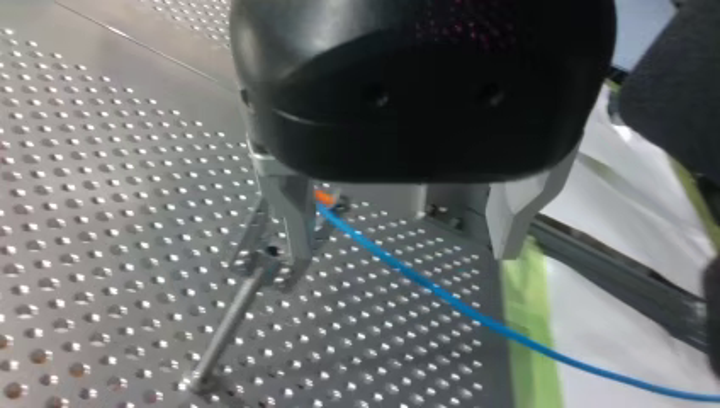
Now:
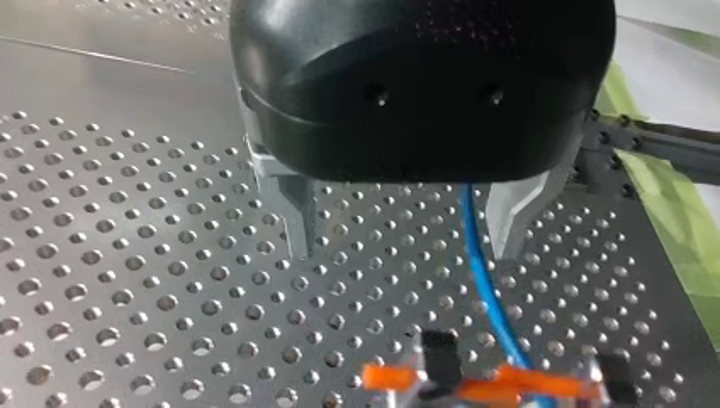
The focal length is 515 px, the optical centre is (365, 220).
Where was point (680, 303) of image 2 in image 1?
[499, 322]
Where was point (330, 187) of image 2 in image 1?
hidden
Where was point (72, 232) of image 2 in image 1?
[94, 149]
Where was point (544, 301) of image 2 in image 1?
[402, 290]
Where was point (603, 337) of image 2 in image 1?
[435, 324]
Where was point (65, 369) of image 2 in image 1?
[69, 225]
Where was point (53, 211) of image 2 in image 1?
[84, 133]
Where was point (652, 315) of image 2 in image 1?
[476, 323]
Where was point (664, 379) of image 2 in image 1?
[467, 360]
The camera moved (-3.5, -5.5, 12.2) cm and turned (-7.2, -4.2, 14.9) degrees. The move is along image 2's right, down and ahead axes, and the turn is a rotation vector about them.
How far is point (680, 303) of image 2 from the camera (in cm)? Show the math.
In image 1: (499, 322)
Lens distortion: small
Without the rotation = (499, 322) rotated by (7.2, 4.2, -14.9) degrees = (552, 215)
Shift in x = 552 − 680 = -128 px
Pixels from centre = 552 − 365 = 187 px
Depth = (focal length × move right − pixels from centre × move ahead) ÷ shift = (515 × (-3.5) − 187 × 12.2) ÷ (-128) = (-1802.5 − 2281.4) ÷ (-128) = -4083.9 ÷ (-128) = 31.9 cm
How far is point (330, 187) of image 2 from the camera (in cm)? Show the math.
In image 1: hidden, so can't triangulate
Depth by eye ≈ 31.7 cm
